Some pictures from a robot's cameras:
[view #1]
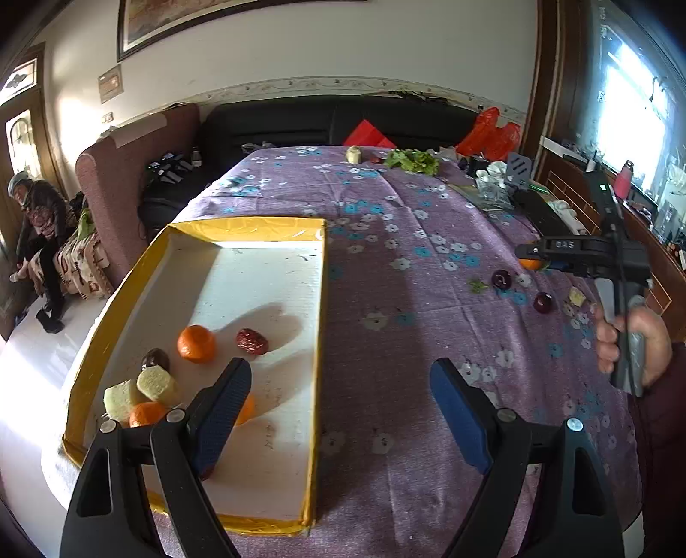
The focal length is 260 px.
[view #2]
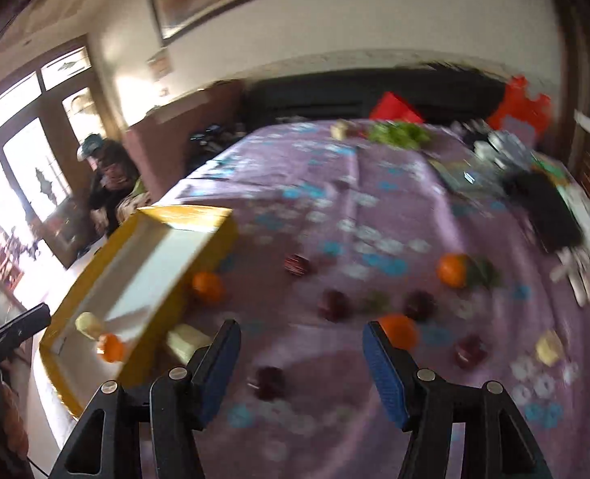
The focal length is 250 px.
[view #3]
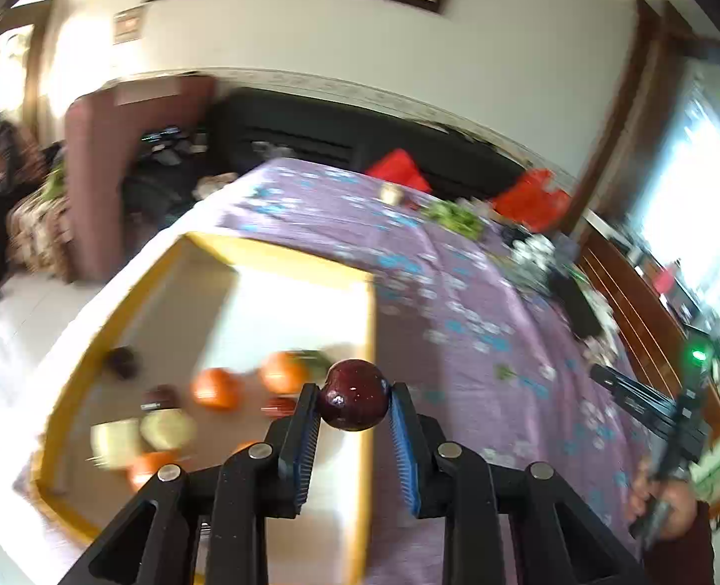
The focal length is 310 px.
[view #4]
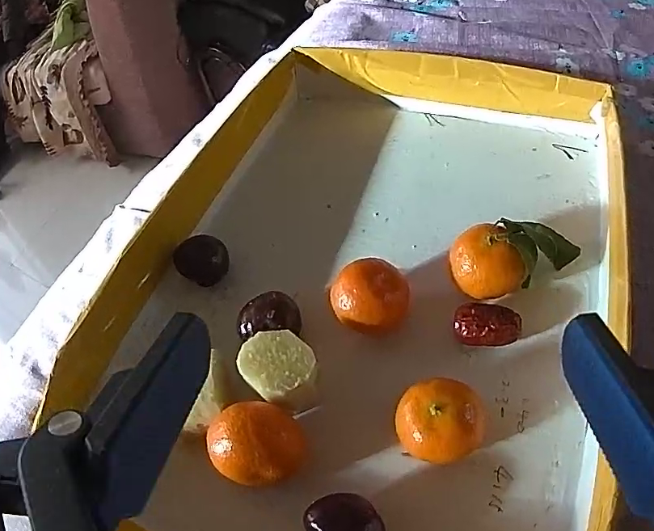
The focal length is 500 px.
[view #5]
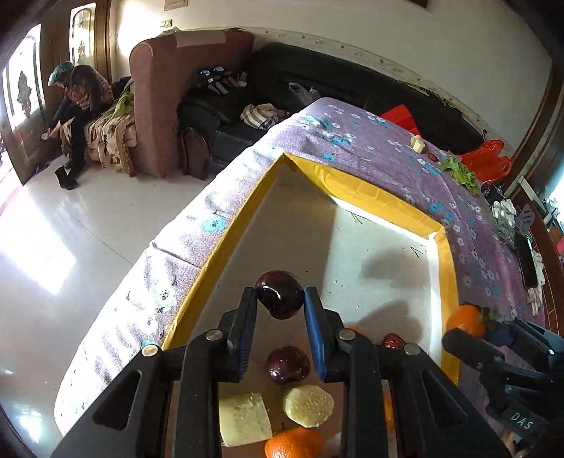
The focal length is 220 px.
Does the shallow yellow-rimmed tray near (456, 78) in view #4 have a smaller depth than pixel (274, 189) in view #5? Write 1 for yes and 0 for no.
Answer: 0
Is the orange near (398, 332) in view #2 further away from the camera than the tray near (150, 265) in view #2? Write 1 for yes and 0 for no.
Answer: 0
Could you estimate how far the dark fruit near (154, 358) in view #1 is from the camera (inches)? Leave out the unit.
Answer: 7.2
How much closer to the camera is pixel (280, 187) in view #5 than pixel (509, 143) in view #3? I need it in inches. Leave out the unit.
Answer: 50.1
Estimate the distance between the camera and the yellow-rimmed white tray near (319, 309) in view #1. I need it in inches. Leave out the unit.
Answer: 8.4
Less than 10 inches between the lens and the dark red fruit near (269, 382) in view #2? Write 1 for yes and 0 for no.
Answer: 1
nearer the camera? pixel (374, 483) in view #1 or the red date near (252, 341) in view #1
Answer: pixel (374, 483) in view #1
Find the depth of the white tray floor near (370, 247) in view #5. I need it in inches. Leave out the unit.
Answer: 8.9
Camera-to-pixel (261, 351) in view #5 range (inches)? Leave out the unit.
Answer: 5.7
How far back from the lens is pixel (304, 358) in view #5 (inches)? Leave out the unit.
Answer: 5.1
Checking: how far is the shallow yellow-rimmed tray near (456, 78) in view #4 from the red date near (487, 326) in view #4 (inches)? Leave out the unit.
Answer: 7.1
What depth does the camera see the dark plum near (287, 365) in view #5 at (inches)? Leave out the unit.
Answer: 4.9
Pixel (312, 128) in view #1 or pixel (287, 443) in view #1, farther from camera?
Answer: pixel (312, 128) in view #1
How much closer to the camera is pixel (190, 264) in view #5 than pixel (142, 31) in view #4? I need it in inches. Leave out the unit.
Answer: 39.2
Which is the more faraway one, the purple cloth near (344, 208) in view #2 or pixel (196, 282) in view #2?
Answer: purple cloth near (344, 208) in view #2
